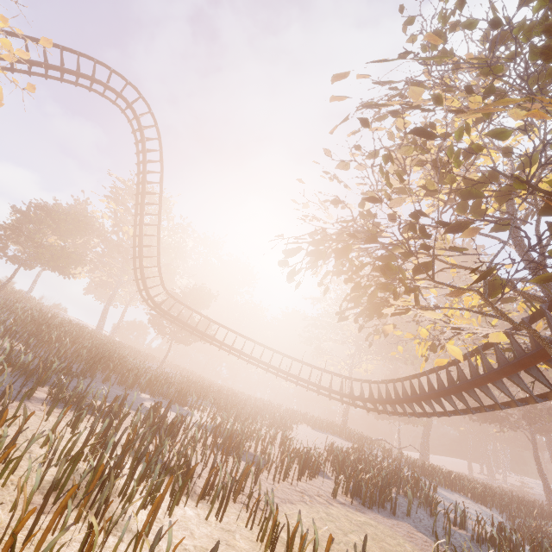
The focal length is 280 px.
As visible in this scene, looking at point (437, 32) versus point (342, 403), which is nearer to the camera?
point (437, 32)

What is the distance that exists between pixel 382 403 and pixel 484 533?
721 cm

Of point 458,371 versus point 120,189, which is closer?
point 458,371

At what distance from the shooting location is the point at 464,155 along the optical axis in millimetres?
7805

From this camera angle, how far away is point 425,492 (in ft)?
48.6

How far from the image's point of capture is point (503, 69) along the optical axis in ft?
22.1

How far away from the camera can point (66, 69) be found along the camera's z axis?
63.2 ft

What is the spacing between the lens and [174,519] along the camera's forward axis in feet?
19.9

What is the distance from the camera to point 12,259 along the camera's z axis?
103 ft

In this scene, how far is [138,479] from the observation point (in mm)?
5973

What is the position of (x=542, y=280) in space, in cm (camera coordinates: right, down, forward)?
(590, 11, 612)

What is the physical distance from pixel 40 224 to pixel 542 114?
3979 centimetres

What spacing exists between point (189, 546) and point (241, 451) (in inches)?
154

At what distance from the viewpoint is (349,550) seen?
295 inches

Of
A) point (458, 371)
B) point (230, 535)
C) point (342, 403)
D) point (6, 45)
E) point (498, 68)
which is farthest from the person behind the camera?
point (342, 403)

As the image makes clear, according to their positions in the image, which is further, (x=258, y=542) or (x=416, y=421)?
(x=416, y=421)

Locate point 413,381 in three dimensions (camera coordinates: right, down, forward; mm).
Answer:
(23863, 18327, 47875)

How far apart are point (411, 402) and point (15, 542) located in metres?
16.8

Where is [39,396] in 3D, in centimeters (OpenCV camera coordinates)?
(-848, 431, 989)

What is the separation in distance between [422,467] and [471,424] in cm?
5368

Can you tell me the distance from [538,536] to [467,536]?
1165 cm

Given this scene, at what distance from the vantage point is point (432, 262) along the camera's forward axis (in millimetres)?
6914

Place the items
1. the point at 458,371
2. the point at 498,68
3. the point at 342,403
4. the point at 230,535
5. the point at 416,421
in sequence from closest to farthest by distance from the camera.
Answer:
the point at 230,535 < the point at 498,68 < the point at 458,371 < the point at 342,403 < the point at 416,421
